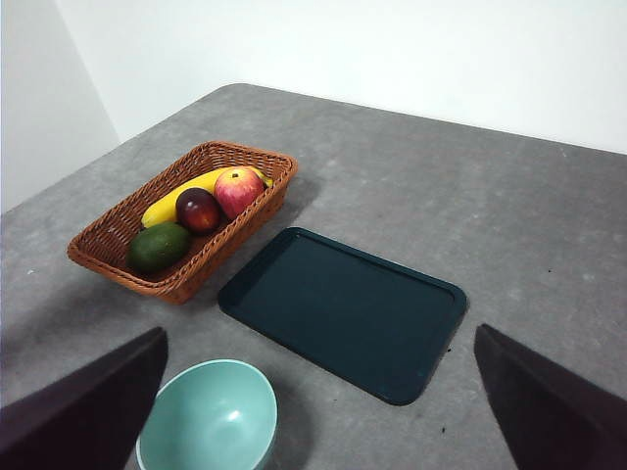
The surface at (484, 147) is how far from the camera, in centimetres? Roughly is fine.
73
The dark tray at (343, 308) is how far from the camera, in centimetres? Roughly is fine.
51
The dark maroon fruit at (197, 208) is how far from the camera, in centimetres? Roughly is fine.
59
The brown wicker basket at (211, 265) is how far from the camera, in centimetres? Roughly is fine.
56
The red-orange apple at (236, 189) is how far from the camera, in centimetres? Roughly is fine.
60
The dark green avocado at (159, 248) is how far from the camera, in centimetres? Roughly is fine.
57
